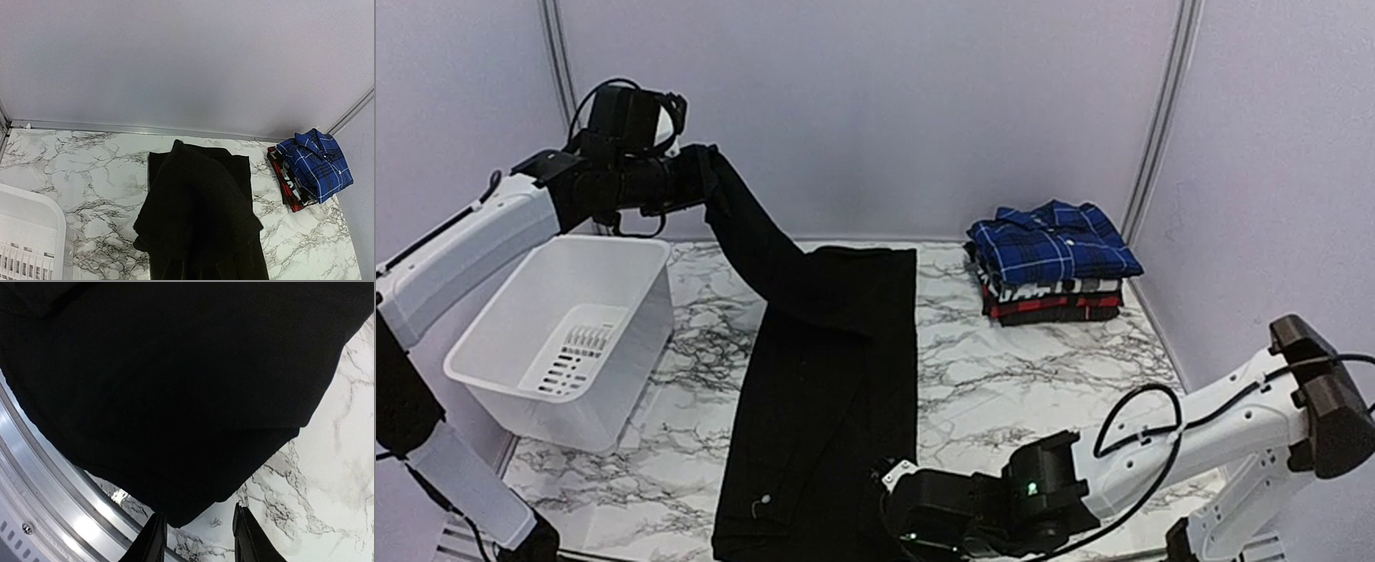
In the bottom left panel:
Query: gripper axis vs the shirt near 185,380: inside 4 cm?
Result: Nope
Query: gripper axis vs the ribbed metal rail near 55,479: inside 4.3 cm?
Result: Nope
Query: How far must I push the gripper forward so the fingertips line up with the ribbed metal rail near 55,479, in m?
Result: 0.030 m
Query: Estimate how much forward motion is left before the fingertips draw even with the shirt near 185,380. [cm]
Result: 5.7 cm
